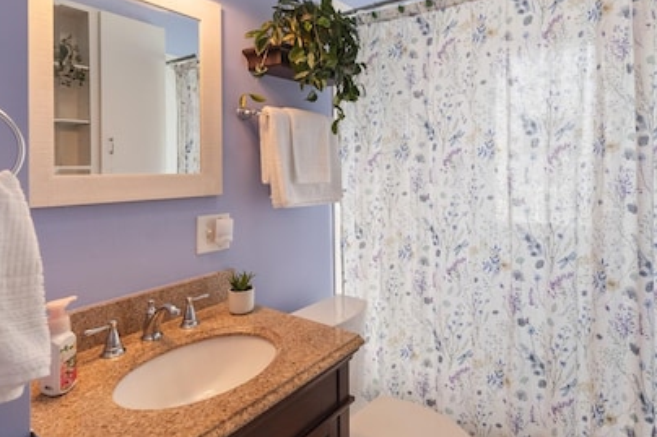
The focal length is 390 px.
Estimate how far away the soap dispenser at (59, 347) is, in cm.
81.5
